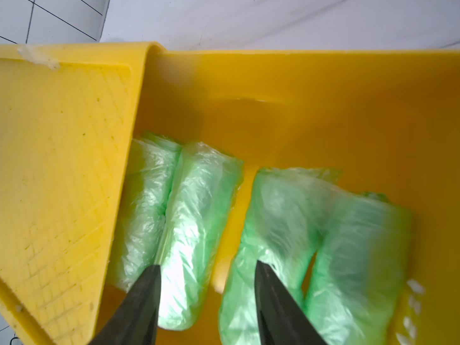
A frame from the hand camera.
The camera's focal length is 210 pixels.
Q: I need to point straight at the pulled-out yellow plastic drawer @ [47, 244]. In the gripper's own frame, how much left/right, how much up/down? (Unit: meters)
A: left by 0.104 m, then down by 0.021 m
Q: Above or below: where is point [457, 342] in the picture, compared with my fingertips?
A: below
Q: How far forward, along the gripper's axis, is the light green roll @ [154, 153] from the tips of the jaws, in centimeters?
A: 5.6 cm
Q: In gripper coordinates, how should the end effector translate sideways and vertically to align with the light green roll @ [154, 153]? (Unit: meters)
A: left by 0.034 m, then up by 0.030 m
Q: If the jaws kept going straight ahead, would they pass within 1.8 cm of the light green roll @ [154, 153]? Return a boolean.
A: false
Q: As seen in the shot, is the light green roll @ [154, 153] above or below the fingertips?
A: above
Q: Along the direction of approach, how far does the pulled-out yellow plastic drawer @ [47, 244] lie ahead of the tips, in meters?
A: 0.035 m
